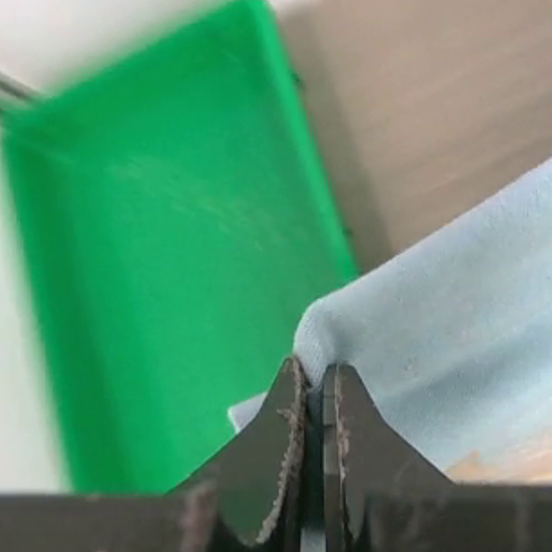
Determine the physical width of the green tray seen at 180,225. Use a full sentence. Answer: The green tray seen at 180,225 is roughly 236 mm across.
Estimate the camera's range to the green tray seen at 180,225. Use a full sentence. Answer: By my estimate, the green tray seen at 180,225 is 572 mm from the camera.
